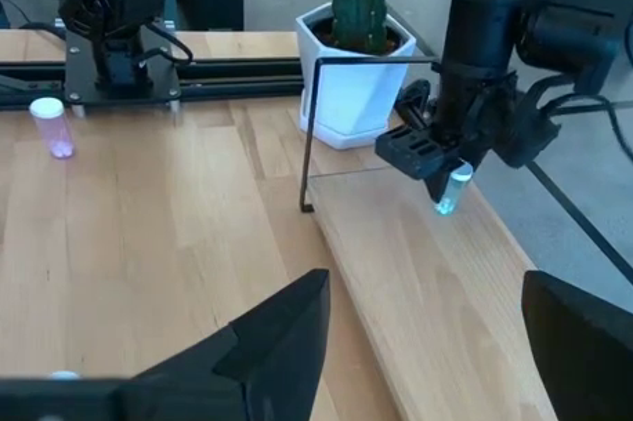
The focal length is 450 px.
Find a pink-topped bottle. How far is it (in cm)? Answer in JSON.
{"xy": [47, 109], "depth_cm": 45.3}
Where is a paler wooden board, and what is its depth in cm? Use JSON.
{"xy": [431, 265], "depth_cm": 43.6}
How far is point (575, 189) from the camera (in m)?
2.118
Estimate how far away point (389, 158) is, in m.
0.390
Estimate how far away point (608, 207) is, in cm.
207.5
